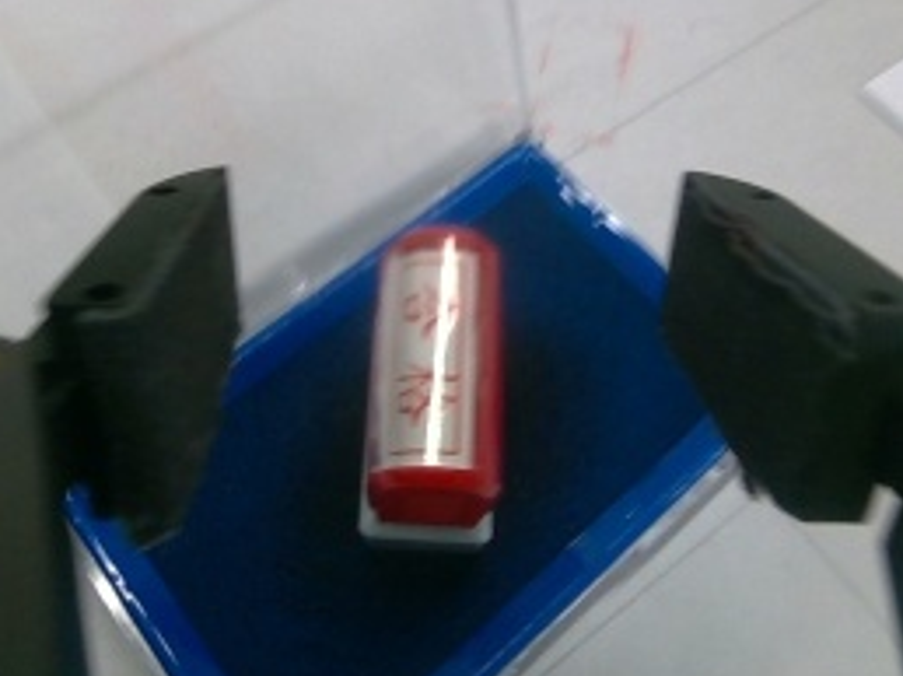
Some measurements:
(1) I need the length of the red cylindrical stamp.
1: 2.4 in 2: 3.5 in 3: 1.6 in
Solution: 1
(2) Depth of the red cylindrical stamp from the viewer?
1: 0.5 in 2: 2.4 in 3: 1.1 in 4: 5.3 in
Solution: 4
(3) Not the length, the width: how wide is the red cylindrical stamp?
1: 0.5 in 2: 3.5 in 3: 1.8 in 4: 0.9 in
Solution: 4
